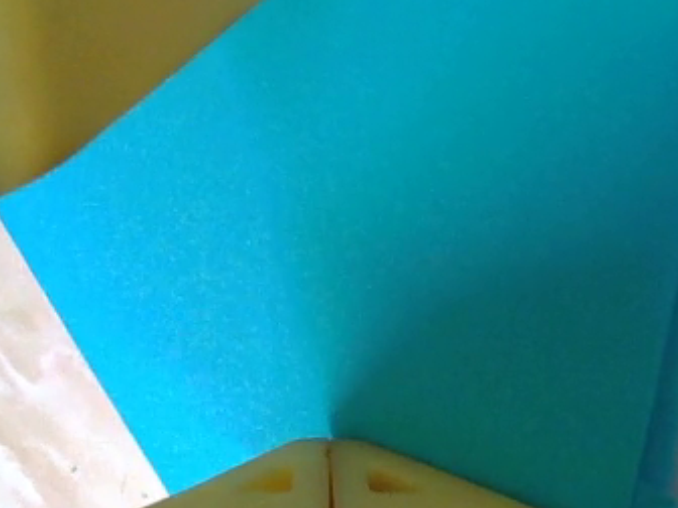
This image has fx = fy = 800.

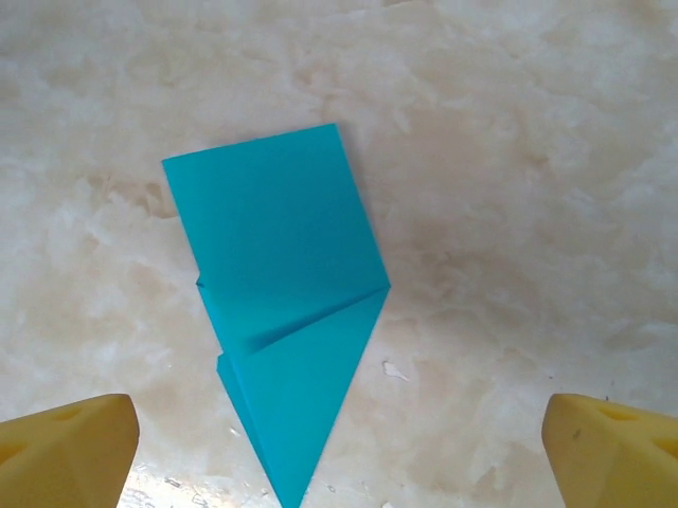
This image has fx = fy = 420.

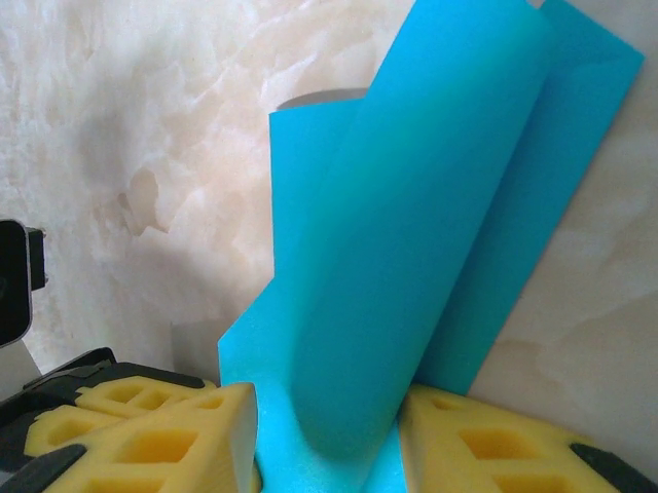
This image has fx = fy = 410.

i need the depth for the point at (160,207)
15.9 centimetres

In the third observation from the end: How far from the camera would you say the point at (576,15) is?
6.1 centimetres

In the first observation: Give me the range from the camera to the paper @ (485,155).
7.0 centimetres

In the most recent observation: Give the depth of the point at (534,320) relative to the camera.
7.2 centimetres

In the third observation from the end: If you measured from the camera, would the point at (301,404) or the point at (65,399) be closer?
The point at (301,404)

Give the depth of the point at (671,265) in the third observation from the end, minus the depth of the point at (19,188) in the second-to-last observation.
-18.6 centimetres

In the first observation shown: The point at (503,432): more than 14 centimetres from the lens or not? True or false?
False

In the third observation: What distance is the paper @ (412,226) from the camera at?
7.2 centimetres

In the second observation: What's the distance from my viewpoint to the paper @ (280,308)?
21.4 centimetres

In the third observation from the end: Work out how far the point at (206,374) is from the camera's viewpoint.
10.1 centimetres

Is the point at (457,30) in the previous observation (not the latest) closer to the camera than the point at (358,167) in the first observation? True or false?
False

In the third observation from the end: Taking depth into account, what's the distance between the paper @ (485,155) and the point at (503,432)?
2.8 centimetres

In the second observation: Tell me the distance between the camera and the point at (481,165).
25.2 centimetres

